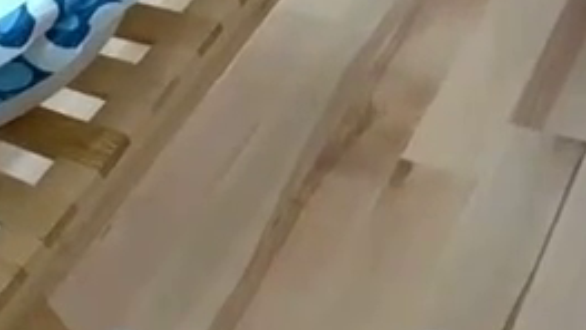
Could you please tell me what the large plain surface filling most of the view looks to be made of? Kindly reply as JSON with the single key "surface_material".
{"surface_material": "wood"}
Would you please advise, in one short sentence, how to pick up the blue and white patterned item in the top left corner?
Gently pinch a loose fold and lift it slowly so it doesn't snag.
How far is the spot at column 431, row 279 from the surface at column 344, row 1?
Around 9.0in
Distance to the surface at column 243, row 244 exceeds distance to the surface at column 3, row 114 by how much?
Around 7.2in
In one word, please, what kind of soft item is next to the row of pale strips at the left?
Fabric
the surface at column 221, row 23 or the surface at column 567, row 112 nearer to camera
The surface at column 221, row 23
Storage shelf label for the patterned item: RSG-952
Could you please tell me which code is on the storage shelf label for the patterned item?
The storage shelf label reads RSG-952.
